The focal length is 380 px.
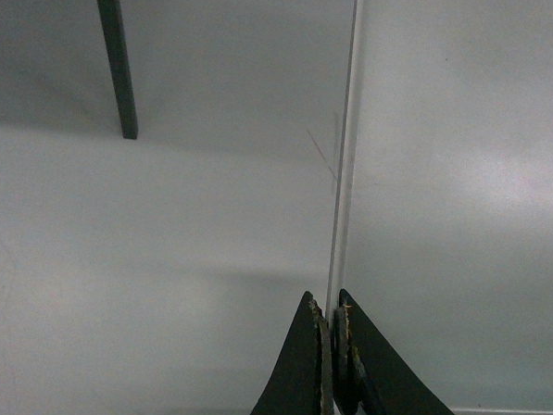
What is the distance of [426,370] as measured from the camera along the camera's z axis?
105 millimetres

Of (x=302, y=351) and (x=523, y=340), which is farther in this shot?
(x=523, y=340)

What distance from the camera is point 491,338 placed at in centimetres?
11.2

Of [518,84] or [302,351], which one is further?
[518,84]

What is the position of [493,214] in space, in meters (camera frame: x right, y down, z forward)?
(0.070, 0.002, 0.118)

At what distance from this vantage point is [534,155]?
0.403 feet

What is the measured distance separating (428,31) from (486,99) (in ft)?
0.101

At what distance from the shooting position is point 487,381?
0.108m

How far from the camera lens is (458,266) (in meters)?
0.112

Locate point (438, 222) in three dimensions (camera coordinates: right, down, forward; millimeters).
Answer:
(50, 5, 113)

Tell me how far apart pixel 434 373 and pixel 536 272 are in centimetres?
4.8

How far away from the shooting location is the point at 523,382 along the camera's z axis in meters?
0.110

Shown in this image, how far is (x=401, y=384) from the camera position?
0.211ft

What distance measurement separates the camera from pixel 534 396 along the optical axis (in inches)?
4.35

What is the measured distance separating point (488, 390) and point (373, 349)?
0.063m

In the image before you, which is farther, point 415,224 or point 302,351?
point 415,224

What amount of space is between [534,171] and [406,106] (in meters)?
0.050

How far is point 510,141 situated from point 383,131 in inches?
1.73

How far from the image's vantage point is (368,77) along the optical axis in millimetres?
134

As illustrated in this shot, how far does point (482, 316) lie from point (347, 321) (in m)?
0.059

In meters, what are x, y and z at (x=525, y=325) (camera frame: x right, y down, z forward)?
(0.079, 0.038, 0.114)
